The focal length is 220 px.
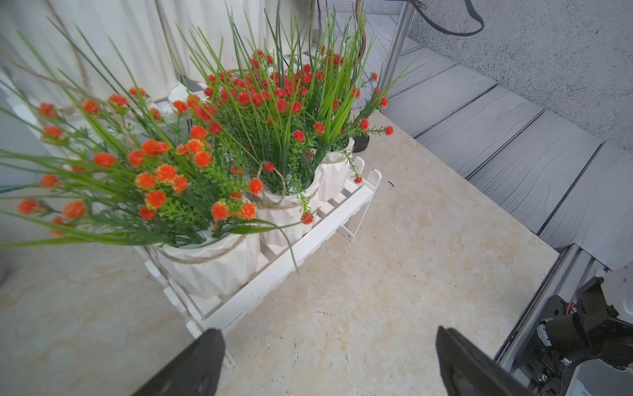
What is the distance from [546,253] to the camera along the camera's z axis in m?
0.533

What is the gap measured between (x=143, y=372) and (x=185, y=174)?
0.304m

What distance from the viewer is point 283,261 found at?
25.4 centimetres

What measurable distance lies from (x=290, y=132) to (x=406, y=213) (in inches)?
16.67

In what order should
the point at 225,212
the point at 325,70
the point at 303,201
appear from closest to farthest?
the point at 225,212 < the point at 303,201 < the point at 325,70

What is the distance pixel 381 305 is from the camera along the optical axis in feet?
1.267

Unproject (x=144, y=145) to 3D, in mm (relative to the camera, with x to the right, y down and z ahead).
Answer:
(-101, -33, 125)

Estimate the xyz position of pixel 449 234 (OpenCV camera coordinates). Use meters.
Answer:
(0.292, 0.059, 0.512)

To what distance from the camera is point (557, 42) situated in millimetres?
486

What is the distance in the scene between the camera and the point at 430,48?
0.678 meters

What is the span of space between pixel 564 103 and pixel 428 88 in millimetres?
331

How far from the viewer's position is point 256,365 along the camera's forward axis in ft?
1.004

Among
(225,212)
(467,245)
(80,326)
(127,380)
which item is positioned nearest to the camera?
(225,212)

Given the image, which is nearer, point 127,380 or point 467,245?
point 127,380

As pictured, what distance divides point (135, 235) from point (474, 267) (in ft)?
1.841

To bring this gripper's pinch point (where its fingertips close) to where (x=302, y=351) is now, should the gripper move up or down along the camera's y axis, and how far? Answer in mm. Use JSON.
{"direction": "down", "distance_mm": 148}

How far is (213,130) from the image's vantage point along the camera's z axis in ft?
0.485

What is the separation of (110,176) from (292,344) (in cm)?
30.0

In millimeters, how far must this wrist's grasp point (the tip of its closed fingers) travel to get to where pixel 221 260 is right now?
124

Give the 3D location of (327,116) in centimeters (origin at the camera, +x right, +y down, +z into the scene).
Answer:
(0.5, -7.7, 20.1)

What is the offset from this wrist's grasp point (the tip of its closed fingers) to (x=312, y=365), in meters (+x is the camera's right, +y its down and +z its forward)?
(-0.016, 0.162, 0.222)

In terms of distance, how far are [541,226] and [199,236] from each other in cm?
84.9

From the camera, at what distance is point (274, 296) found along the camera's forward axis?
36.4 cm

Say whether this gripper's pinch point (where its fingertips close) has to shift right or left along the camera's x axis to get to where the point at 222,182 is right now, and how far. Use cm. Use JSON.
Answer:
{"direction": "left", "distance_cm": 6.9}

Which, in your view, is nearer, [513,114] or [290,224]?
[290,224]

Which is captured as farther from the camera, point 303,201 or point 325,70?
point 325,70

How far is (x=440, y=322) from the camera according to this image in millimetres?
388
